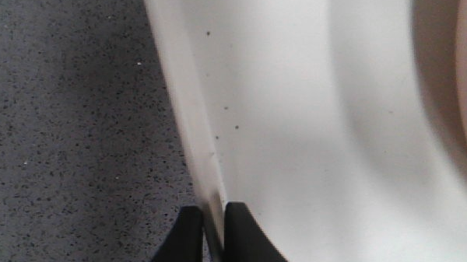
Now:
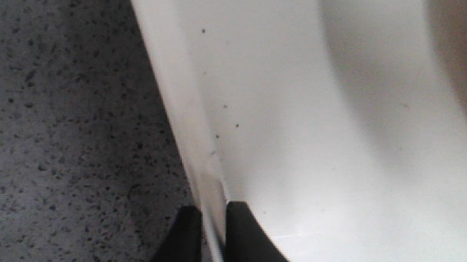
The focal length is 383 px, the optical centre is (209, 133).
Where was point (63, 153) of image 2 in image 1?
[104, 176]
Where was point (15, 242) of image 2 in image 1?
[67, 235]
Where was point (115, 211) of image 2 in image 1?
[133, 211]
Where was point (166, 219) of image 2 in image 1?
[164, 216]
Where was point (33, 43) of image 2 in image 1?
[93, 113]
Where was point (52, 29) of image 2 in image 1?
[105, 106]
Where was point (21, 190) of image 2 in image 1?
[75, 200]
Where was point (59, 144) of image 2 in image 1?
[102, 171]
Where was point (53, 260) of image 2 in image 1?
[91, 246]
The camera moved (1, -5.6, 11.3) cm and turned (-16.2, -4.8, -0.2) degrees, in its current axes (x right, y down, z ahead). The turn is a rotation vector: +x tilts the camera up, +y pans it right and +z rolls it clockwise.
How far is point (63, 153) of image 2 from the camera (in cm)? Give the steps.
In image 1: (104, 176)
Lens distortion: small
Without the rotation = (104, 176) rotated by (16.2, 4.8, 0.2) degrees = (137, 67)
Disparity in y = 67 - 153 = -86 px
Pixels from centre = 67 - 133 = -66 px
Depth = (focal length × move down - pixels from centre × move ahead) / disparity = (383 × (-5.6) - (-66) × 11.3) / (-86) = (-2144.8 - (-745.8)) / (-86) = -1399 / (-86) = 16.3 cm
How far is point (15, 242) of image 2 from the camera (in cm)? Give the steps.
In image 1: (67, 235)
Lens distortion: small
Without the rotation = (67, 235) rotated by (16.2, 4.8, 0.2) degrees = (106, 123)
Disparity in y = 123 - 242 = -119 px
Pixels from centre = 123 - 133 = -10 px
Depth = (focal length × move down - pixels from centre × move ahead) / disparity = (383 × (-5.6) - (-10) × 11.3) / (-119) = (-2144.8 - (-113)) / (-119) = -2031.8 / (-119) = 17.1 cm
